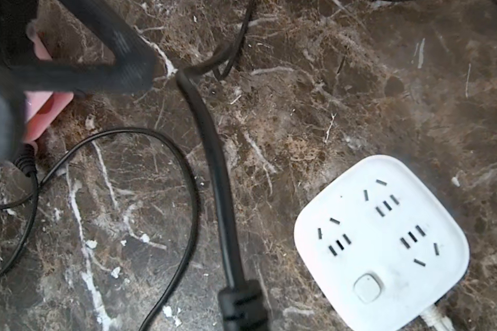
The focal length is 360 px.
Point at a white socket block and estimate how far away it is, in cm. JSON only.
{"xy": [380, 242], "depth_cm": 24.3}
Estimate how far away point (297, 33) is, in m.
0.34
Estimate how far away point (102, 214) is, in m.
0.34
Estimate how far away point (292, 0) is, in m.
0.34
